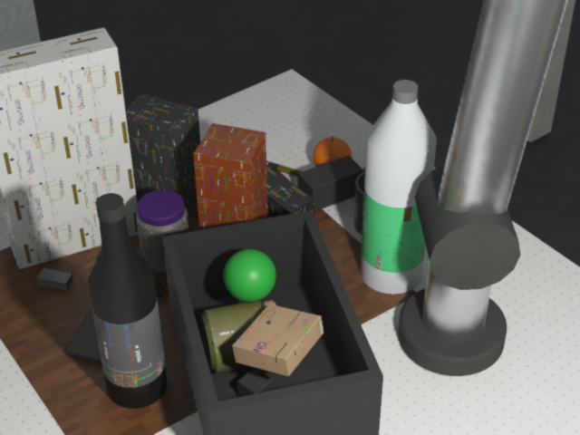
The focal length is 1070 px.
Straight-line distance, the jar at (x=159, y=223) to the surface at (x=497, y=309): 0.5 meters.
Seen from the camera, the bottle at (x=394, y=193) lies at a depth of 1.4 meters.
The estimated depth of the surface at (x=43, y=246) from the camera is 1.5 meters.
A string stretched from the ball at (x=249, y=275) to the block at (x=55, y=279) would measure 0.3 meters.
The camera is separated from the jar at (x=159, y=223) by 1.4 meters.
